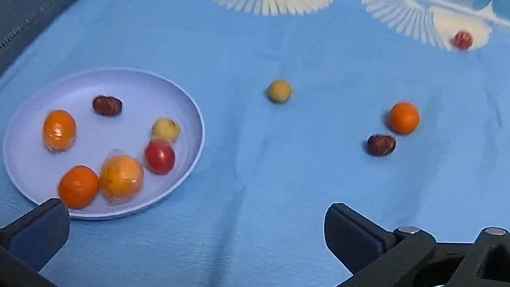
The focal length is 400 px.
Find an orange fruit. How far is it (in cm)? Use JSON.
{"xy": [78, 185], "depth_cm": 31.8}
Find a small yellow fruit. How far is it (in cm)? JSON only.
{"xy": [167, 130], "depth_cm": 38.0}
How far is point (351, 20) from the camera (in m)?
0.579
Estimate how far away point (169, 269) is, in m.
0.294
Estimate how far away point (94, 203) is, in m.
0.330
